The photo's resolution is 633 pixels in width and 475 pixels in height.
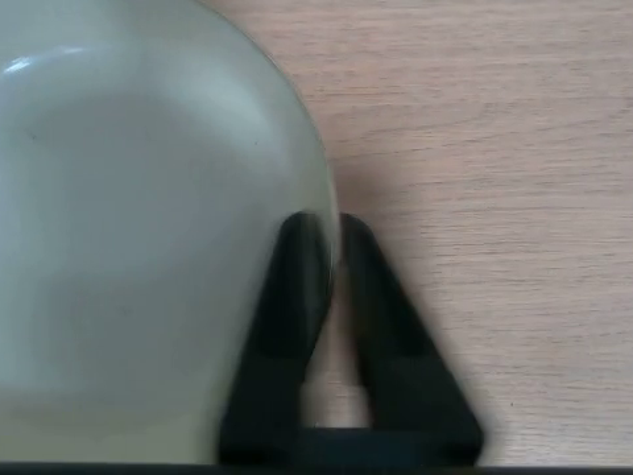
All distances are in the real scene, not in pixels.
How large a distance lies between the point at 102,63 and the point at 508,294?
15.2 centimetres

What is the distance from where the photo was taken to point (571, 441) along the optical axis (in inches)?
5.25

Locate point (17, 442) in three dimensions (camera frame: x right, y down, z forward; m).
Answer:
(-0.098, 0.068, 0.136)

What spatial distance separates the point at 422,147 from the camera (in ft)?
0.485

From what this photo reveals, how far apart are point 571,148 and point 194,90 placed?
12.6 centimetres

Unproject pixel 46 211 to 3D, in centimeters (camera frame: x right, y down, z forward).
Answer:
(-9.3, -0.9, 14.3)

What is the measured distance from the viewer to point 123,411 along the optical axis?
0.141 meters

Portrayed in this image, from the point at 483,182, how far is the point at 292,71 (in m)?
0.075

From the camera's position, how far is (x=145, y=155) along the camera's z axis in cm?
14.3

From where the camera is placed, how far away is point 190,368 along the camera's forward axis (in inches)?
5.60

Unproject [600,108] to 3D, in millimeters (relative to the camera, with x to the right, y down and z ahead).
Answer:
(95, -43, 149)

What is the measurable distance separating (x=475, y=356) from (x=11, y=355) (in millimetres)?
154

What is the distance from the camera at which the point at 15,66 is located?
13.6cm

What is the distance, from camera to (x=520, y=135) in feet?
0.485

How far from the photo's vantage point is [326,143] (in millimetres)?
147

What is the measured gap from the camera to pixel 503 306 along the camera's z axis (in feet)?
0.457

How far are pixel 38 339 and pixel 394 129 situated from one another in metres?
0.142

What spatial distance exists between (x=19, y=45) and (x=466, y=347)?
172mm
